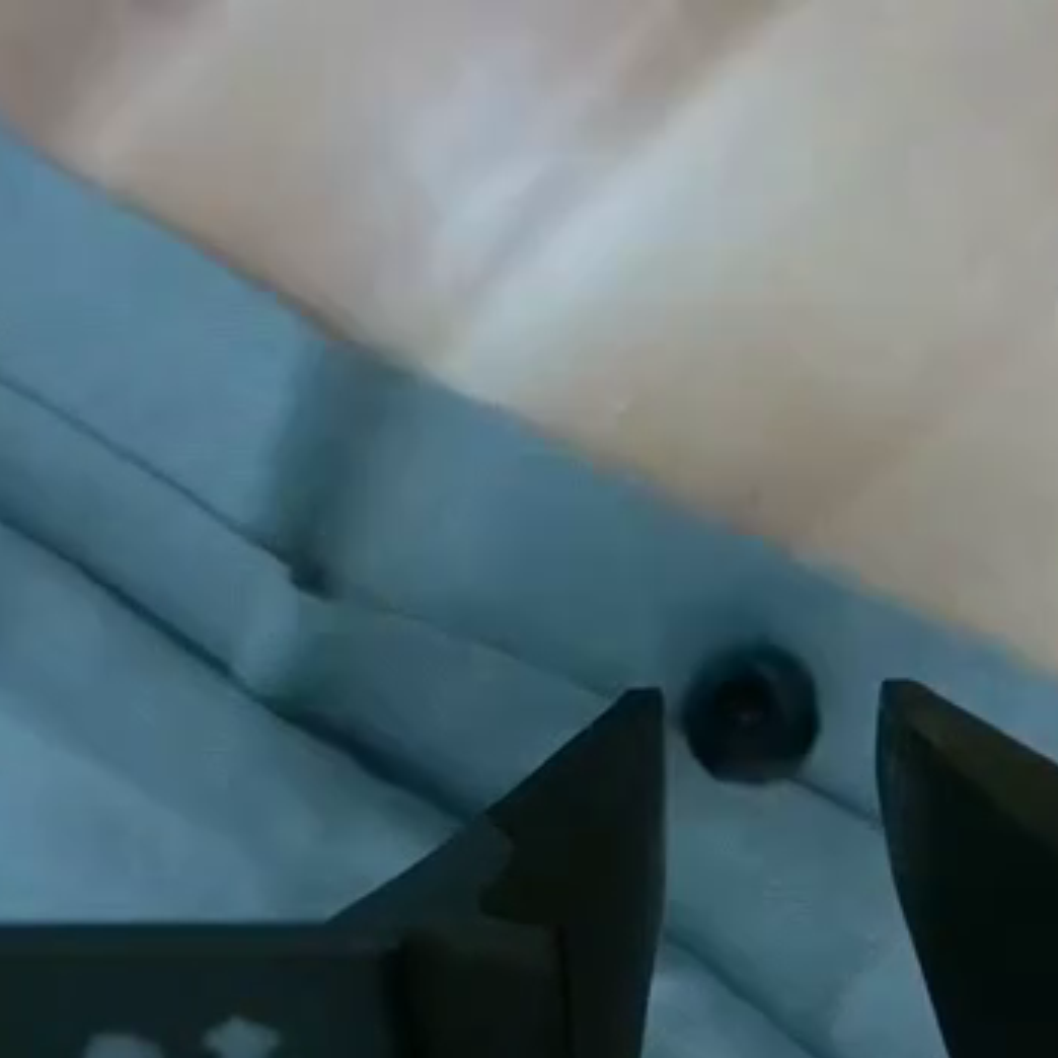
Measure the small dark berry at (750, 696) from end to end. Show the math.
True size: about 1.6 cm
Edges: (750, 643), (750, 782)
Size in the image = 782 - 643 = 139 px
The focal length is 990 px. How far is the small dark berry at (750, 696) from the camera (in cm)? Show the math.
Depth = focal length * true size / size in the image = 990 * 1.6 / 139 = 11.4 cm
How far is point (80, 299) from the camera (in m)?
0.107
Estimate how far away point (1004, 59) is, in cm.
10.6
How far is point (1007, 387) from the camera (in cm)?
11.1
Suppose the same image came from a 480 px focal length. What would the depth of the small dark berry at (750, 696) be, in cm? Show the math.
Depth = focal length * true size / size in the image = 480 * 1.6 / 139 = 5.5 cm
